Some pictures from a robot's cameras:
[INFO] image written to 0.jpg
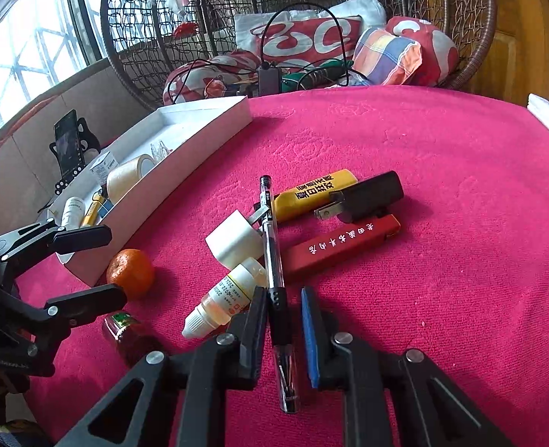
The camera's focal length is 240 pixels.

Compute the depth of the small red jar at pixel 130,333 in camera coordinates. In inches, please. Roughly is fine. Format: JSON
{"answer_in": 4}

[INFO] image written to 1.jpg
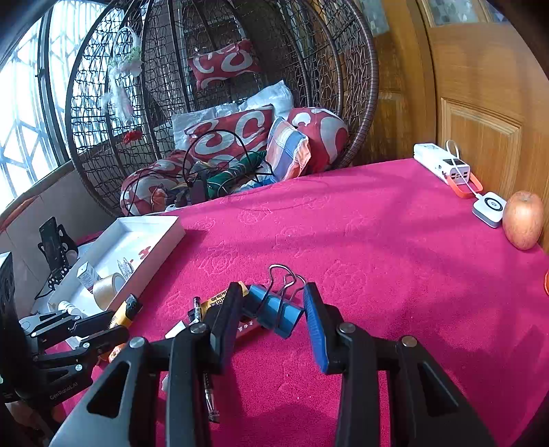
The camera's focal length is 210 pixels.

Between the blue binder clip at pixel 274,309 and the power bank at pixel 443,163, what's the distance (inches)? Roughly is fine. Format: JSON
{"answer_in": 17}

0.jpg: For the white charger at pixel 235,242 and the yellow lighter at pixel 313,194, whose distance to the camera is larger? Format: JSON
{"answer": "yellow lighter"}

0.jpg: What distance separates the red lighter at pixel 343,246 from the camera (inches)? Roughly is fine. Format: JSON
{"answer_in": 5}

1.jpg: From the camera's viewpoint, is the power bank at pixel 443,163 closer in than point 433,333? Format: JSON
{"answer": false}

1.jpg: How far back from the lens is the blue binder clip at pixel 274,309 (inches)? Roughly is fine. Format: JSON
{"answer_in": 5}

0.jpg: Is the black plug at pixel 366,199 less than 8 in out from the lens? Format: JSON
{"answer": true}

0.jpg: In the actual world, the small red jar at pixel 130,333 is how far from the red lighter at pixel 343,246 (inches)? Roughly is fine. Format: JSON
{"answer_in": 5}

